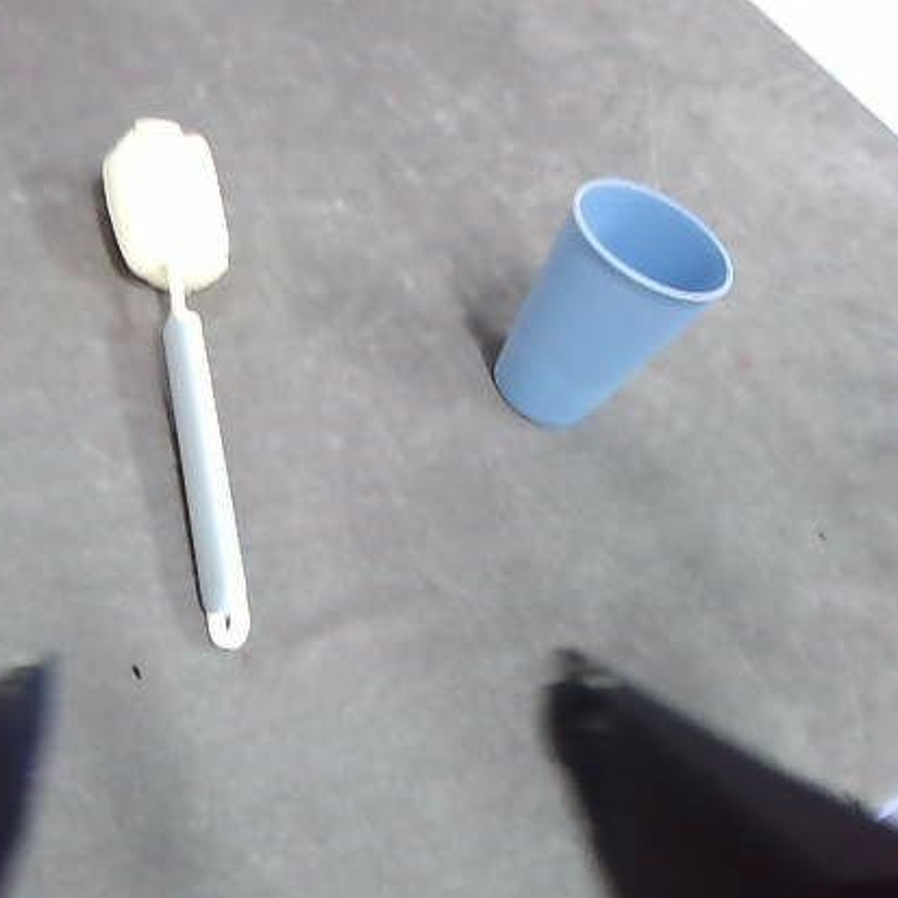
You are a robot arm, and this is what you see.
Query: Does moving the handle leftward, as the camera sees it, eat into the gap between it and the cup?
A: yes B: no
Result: B
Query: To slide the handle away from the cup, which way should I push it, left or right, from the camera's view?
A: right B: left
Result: B
